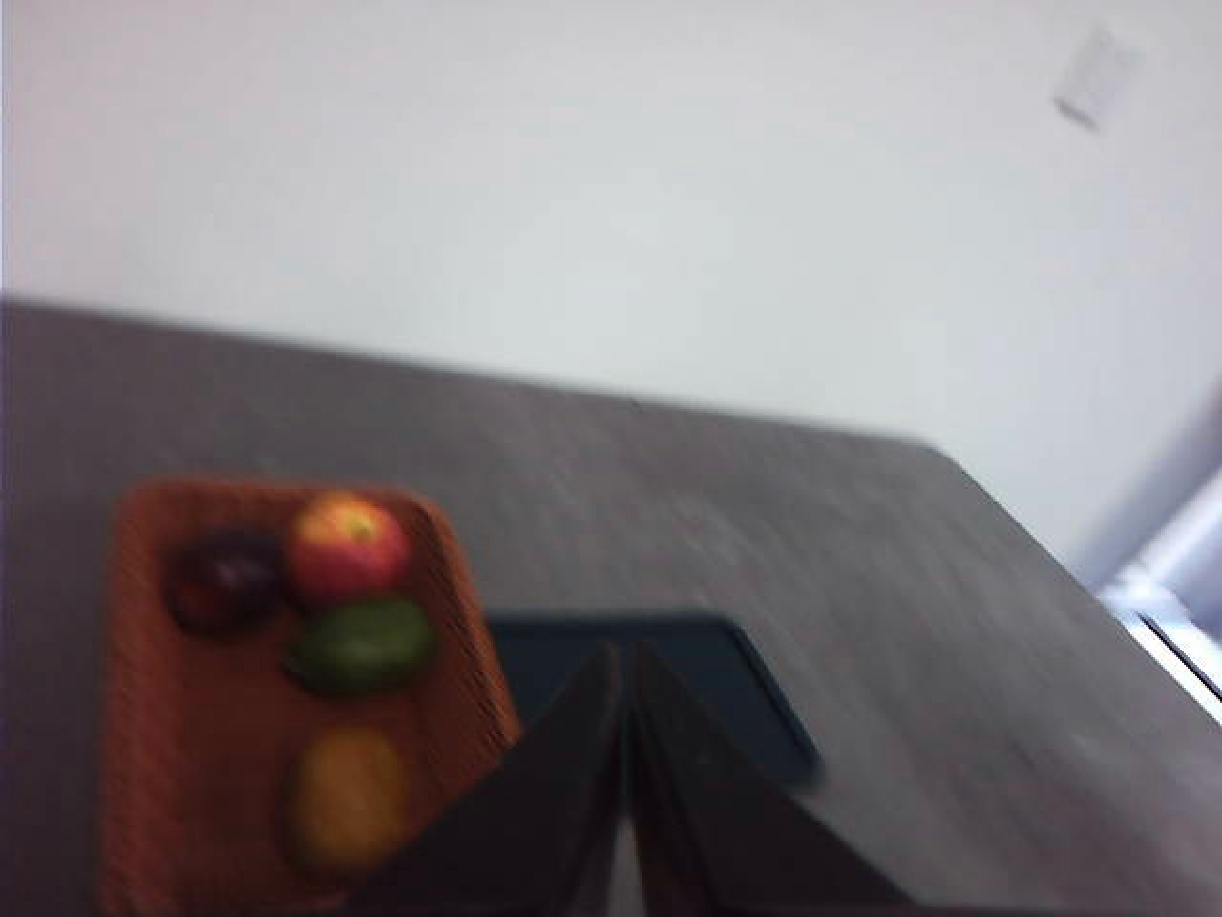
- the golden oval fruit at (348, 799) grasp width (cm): 5.7
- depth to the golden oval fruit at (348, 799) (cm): 41.1
